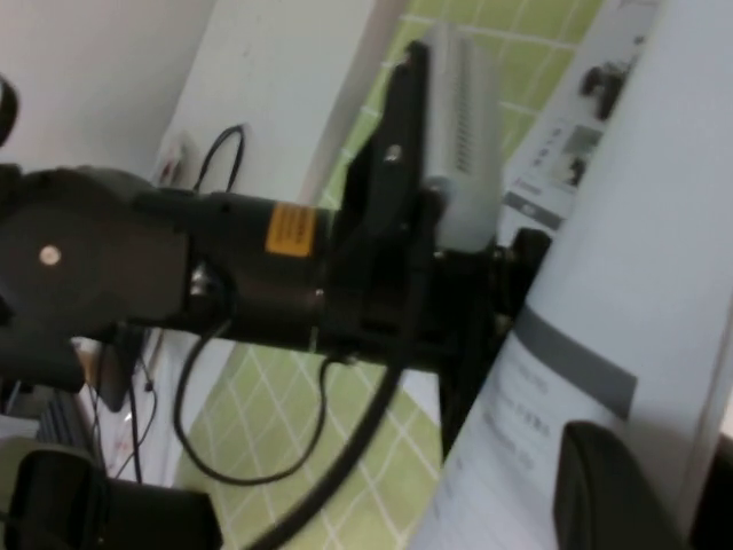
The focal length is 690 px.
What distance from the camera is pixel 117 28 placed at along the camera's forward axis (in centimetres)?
116.1

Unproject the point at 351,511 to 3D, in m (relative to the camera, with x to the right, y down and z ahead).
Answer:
(-0.008, 0.140, 0.439)

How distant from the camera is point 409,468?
0.41 m

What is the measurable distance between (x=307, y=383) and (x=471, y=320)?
0.30 meters

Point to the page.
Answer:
(596, 332)

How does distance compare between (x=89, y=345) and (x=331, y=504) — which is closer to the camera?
(x=331, y=504)

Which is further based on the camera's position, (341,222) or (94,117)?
(94,117)

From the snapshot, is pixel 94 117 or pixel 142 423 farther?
pixel 94 117

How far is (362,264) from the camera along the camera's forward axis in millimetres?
255

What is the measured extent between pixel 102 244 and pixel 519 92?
0.890 ft

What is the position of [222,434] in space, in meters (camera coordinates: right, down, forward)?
(-0.129, 0.132, 0.635)

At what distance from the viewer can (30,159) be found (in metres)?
1.20

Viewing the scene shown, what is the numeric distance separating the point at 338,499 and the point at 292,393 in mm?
115

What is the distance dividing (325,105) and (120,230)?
1.509 feet

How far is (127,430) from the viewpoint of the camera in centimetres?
92.0

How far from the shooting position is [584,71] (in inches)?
14.82

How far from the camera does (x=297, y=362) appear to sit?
558 mm

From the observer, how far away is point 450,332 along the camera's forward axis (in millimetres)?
259
